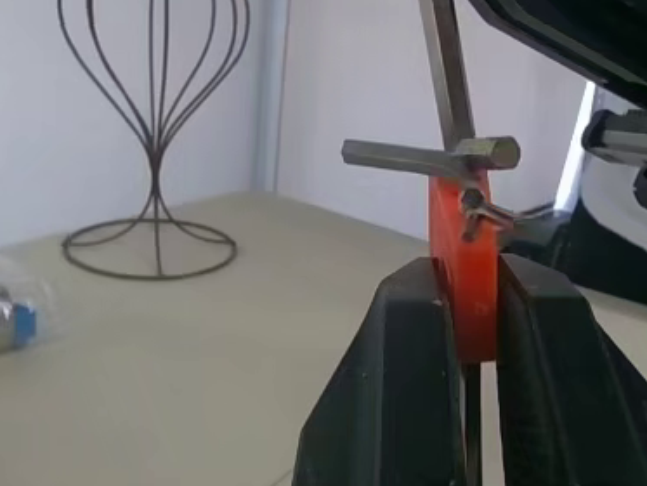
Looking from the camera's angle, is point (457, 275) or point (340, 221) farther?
point (340, 221)

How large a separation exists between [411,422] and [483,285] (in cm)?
2.8

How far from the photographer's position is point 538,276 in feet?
0.267

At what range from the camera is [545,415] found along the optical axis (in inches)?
2.53

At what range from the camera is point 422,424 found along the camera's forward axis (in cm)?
6.2

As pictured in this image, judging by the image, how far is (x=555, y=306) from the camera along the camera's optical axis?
0.075m

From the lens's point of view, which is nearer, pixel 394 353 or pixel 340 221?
pixel 394 353

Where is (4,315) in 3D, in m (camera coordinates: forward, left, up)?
(0.458, 0.200, -0.046)

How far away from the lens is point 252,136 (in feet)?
3.377

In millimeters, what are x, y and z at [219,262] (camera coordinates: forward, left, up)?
(647, 94, -18)

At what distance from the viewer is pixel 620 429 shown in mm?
62

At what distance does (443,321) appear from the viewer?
2.91 inches

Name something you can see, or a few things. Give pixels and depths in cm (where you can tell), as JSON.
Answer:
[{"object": "holder", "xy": [458, 294], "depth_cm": 8.5}, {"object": "wire stand", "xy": [156, 115]}]

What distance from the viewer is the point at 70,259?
61.5 cm

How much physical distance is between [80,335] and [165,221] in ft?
0.786

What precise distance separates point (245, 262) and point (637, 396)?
0.597m

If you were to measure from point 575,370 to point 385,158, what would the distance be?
0.039m
